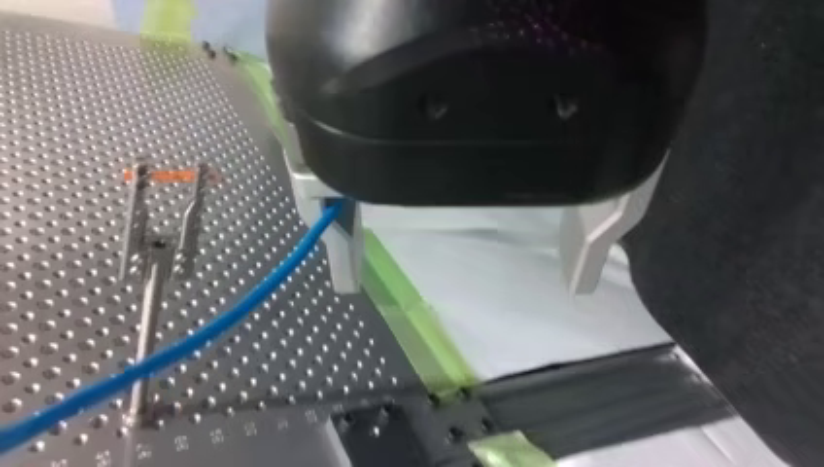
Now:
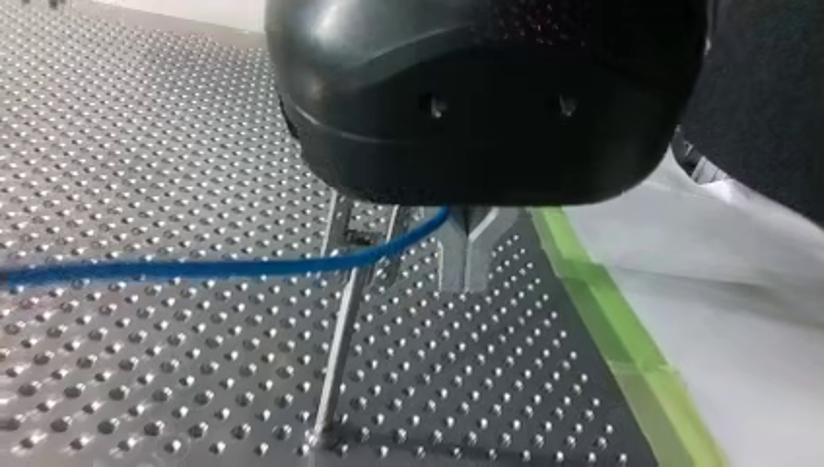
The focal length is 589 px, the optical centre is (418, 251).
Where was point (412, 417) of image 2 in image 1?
[219, 384]
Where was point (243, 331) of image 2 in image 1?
[38, 338]
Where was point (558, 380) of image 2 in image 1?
[341, 329]
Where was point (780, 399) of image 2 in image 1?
[505, 314]
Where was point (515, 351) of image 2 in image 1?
[303, 312]
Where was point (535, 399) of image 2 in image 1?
[323, 349]
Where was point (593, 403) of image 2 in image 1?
[369, 343]
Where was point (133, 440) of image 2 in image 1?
out of view
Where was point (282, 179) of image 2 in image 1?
[45, 178]
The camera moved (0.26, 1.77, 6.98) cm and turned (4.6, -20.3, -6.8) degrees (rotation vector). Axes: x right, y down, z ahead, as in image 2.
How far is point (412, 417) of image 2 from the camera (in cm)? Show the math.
Same point in image 1: (219, 384)
Lens distortion: small
With the camera's turn undone = (219, 384) rotated by (-4.6, 20.3, 6.8) degrees = (416, 414)
Disparity in x = 416 - 412 = 4 px, too small to triangulate
Depth by eye ~ 32.7 cm
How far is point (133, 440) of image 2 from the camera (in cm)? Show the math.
Same point in image 1: out of view, so can't triangulate
Depth by eye ~ 27.6 cm
